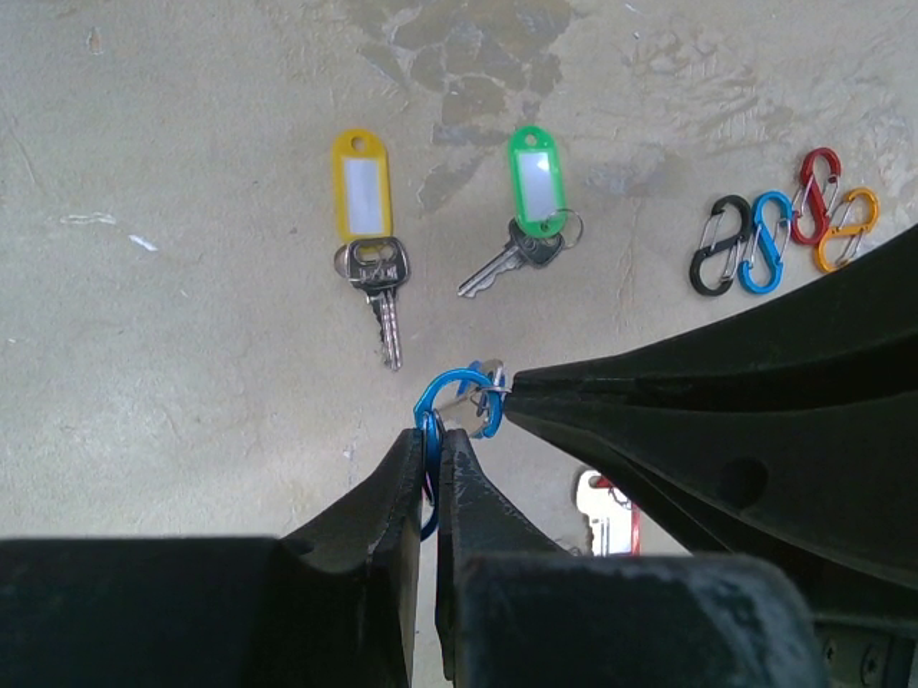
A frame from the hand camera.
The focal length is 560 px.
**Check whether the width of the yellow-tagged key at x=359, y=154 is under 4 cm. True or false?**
true

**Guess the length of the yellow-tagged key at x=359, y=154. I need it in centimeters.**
4.3 cm

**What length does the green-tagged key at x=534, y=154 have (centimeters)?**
4.8 cm

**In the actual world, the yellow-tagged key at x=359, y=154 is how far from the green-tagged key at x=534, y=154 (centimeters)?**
7.5 cm

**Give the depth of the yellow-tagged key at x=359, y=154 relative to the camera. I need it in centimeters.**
22.1 cm

